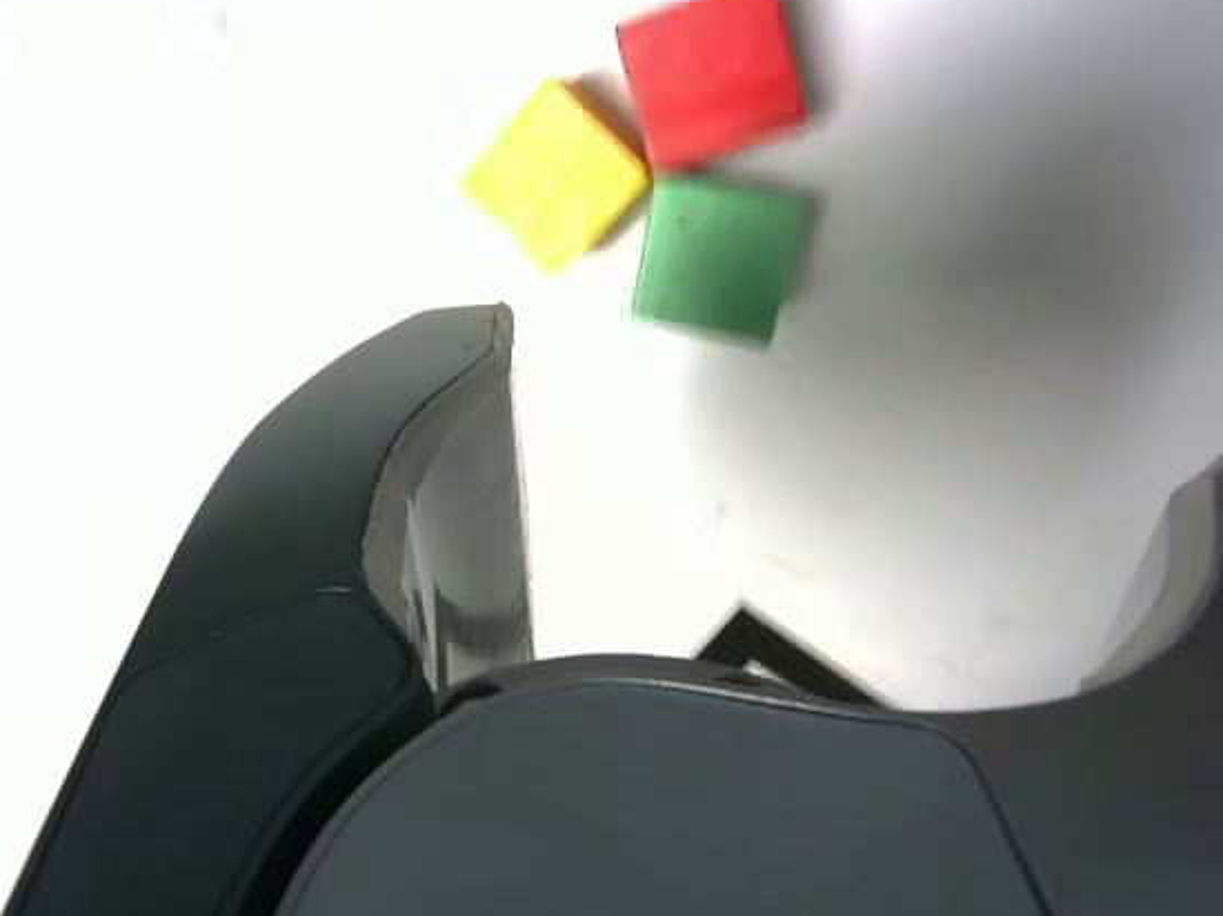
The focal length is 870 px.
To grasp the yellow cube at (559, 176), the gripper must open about 4.0 centimetres.
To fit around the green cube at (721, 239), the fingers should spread 4.1 centimetres.
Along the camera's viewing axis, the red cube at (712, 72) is 21.8 centimetres out.
